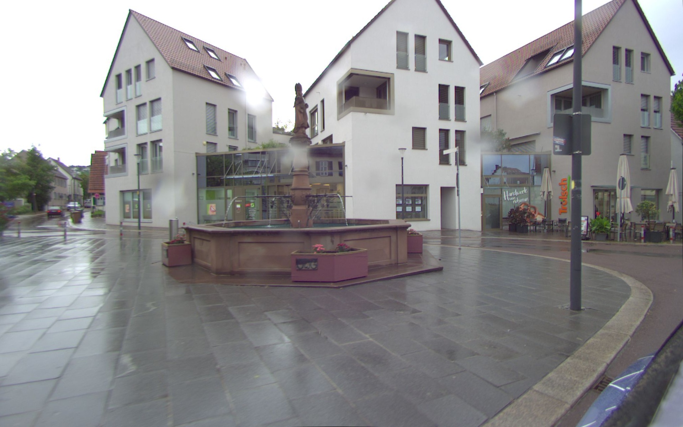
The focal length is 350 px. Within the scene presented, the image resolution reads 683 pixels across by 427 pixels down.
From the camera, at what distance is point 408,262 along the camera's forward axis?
27.7ft

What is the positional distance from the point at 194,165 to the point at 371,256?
71.1 feet

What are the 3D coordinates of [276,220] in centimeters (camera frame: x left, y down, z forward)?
(212, 36, 1238)

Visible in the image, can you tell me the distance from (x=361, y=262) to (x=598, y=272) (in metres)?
5.63

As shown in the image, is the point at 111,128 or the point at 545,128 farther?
the point at 111,128

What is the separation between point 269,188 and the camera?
24829 millimetres

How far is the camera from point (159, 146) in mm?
26398

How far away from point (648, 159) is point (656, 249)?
16935 mm

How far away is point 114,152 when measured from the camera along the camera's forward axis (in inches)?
1413

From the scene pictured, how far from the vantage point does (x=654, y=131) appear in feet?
83.8

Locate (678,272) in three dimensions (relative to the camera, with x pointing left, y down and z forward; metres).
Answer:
(-8.03, 1.44, 8.31)

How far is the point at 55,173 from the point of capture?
71.9m

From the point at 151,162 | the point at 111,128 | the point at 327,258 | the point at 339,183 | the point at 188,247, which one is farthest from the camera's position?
the point at 111,128

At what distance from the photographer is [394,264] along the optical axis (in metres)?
8.21

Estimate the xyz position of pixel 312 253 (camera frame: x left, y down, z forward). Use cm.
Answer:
(45, 79, 659)

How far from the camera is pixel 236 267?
7.45 meters

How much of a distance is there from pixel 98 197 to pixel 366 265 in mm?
54547

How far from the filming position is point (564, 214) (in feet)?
80.4

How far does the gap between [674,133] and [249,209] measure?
1249 inches

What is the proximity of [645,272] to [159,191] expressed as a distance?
26.9 meters

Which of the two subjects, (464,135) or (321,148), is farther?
(464,135)

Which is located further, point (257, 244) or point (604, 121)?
point (604, 121)

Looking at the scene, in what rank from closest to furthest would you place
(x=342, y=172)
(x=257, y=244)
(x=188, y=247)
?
(x=257, y=244)
(x=188, y=247)
(x=342, y=172)
